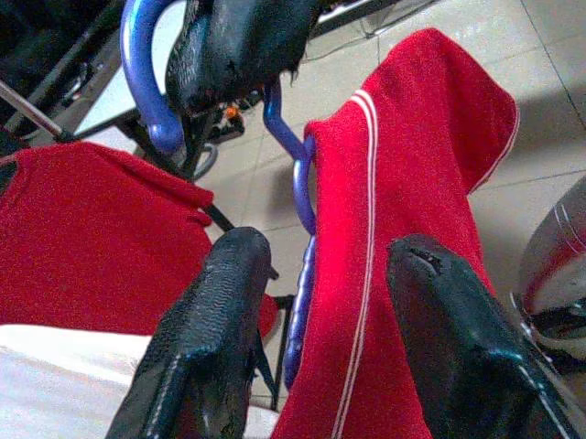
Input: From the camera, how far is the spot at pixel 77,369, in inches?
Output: about 18.9 inches
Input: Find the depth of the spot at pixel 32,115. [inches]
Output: about 23.9 inches
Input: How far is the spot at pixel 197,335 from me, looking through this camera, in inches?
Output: about 2.4 inches
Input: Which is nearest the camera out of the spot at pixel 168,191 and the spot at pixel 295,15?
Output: the spot at pixel 295,15
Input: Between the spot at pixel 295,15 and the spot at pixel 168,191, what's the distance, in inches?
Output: about 24.5 inches
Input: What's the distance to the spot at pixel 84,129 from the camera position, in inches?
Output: about 28.0 inches
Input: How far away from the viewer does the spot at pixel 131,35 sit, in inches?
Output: about 3.3 inches
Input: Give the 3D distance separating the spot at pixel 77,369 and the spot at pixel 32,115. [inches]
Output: about 16.4 inches
